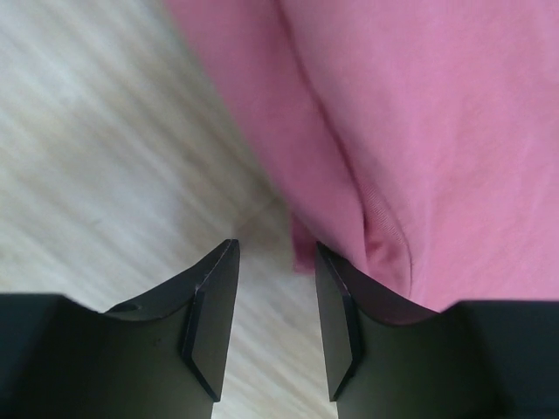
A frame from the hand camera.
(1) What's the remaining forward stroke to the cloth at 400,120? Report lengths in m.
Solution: 0.037
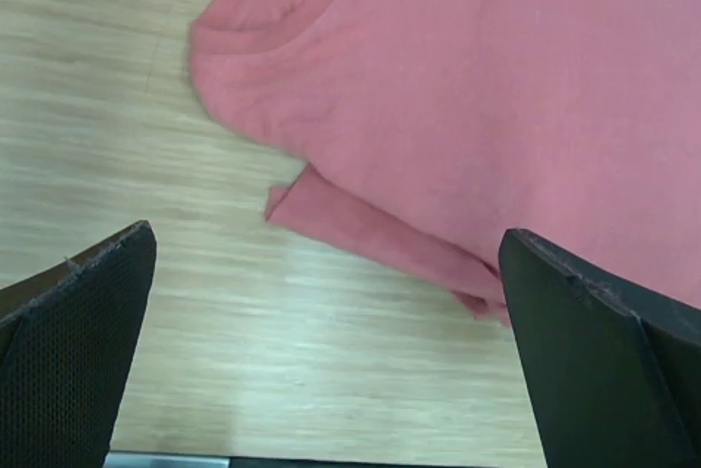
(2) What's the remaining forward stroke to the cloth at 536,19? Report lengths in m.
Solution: 0.294
